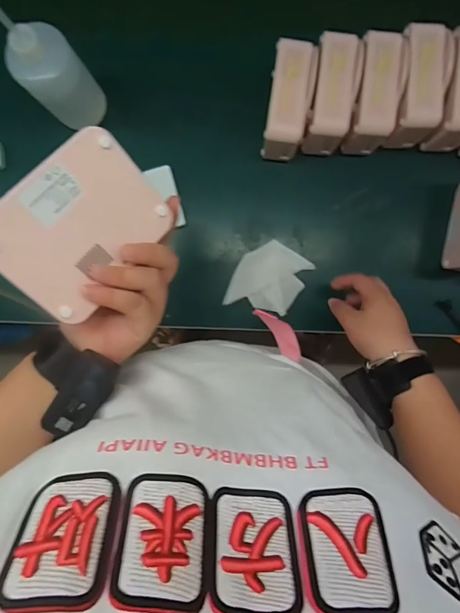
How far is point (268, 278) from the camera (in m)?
0.594
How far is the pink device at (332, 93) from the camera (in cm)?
53.6
